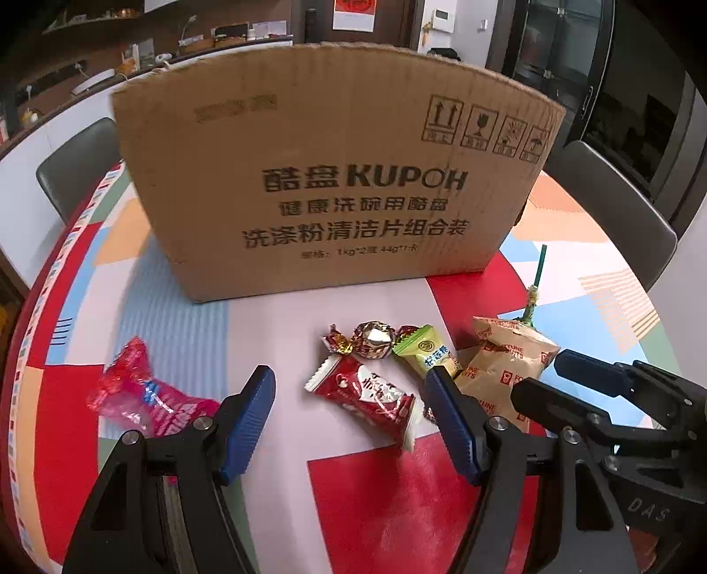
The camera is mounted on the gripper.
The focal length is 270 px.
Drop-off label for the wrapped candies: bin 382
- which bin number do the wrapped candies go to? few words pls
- Bin 382
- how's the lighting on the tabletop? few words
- Bright and fairly even
- For my depth test, please say which of the point at (583, 276) and the red candy packet at (369, 395) is the farther object.
- the point at (583, 276)
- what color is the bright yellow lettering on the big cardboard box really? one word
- Black
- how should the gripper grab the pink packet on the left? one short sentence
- Pinch it gently around the middle so the wrapper doesn't tear.
